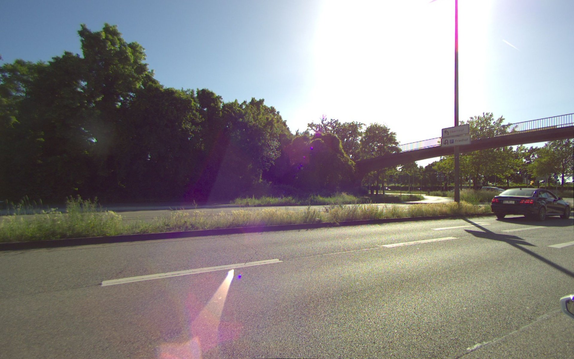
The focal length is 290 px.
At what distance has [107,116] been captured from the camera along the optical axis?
23.6 metres

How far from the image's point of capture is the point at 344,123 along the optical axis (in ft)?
184

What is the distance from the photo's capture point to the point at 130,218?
14.3m

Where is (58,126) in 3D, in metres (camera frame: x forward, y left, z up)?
(21.77, 17.07, 3.89)

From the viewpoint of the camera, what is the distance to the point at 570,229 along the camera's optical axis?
1075 cm

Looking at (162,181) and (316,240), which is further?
(162,181)

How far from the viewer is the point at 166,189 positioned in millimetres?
25997

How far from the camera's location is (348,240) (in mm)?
8366

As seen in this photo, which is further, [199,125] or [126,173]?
[199,125]

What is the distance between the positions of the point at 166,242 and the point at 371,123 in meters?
43.0

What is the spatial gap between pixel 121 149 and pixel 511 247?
24303 mm

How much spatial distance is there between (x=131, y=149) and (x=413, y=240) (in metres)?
22.2

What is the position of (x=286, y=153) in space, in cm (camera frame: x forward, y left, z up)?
(4486, 42, 410)

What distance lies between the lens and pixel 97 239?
24.3 feet

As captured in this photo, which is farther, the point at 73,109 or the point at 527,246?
the point at 73,109

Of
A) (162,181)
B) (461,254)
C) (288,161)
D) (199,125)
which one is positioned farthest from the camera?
(288,161)

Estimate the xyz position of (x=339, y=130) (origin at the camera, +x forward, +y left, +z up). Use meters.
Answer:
(56.63, -9.59, 9.36)

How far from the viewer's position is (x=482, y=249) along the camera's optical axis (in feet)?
23.9

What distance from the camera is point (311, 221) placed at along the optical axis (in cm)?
1068

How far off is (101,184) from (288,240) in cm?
2217

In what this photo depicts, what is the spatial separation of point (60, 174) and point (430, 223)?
2474cm

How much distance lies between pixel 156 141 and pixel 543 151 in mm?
77511

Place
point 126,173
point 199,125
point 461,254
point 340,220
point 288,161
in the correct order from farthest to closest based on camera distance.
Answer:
point 288,161, point 199,125, point 126,173, point 340,220, point 461,254
